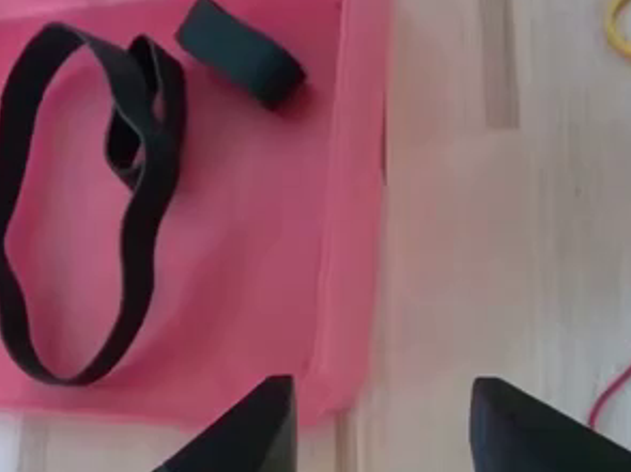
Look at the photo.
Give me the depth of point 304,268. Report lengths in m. 0.228 metres
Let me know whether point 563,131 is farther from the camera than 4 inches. yes
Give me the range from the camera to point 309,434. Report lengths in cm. 20.9 centimetres
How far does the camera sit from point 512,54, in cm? 23.2 centimetres
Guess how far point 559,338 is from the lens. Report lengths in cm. 19.6 centimetres
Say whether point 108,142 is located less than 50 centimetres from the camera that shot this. yes
